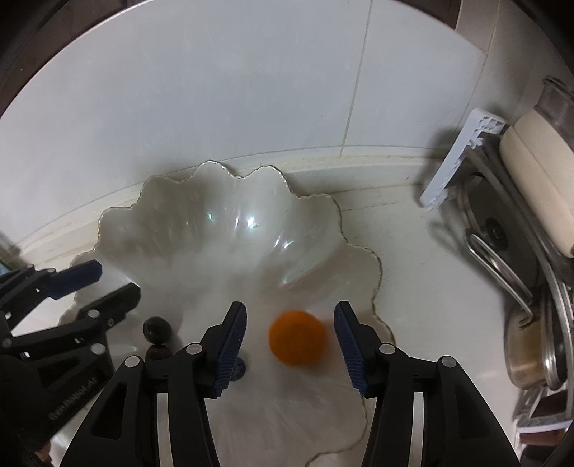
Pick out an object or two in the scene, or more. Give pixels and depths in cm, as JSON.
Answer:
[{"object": "orange mandarin", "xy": [298, 338], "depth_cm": 14.9}, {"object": "pale stone table", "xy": [423, 287], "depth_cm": 21.5}]

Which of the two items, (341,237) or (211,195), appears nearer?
(341,237)

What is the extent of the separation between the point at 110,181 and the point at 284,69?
21.1cm

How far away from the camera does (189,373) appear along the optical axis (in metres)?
0.061

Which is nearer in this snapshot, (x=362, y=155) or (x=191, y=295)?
(x=191, y=295)

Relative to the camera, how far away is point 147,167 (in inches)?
7.25

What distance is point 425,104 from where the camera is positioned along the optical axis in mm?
184

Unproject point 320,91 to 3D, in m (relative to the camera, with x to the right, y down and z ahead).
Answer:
(0.028, -0.141, 0.166)

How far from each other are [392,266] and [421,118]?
0.188m

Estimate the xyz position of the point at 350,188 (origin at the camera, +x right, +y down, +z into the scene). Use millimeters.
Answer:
(79, -76, 275)

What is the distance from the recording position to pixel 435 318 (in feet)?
0.646

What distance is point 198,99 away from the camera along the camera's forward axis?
14.5 cm

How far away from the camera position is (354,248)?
16.4cm

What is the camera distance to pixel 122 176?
0.588 ft

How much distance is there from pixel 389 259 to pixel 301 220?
116 millimetres

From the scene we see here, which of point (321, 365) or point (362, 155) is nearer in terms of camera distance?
point (321, 365)

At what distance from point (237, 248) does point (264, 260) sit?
1.21 inches

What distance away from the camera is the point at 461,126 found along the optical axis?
21.5 centimetres
